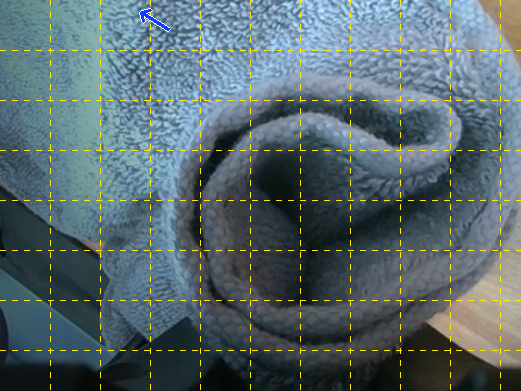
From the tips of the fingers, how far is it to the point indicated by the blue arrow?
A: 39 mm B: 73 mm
B
